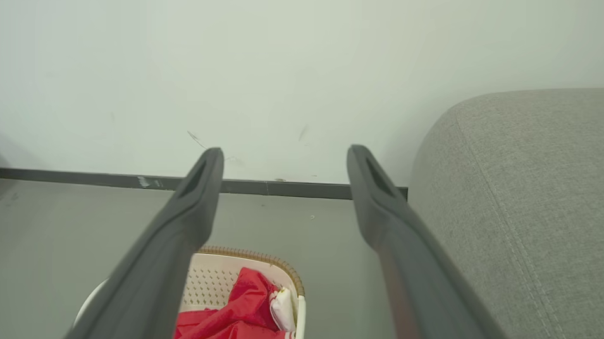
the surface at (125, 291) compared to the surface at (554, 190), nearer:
The surface at (125, 291)
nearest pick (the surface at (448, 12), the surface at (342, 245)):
The surface at (448, 12)
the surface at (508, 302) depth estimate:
250 mm
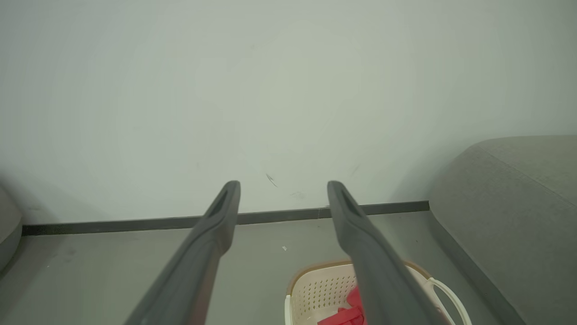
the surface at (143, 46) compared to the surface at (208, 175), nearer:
The surface at (143, 46)
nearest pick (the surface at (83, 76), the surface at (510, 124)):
The surface at (83, 76)
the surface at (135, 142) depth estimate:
551 mm
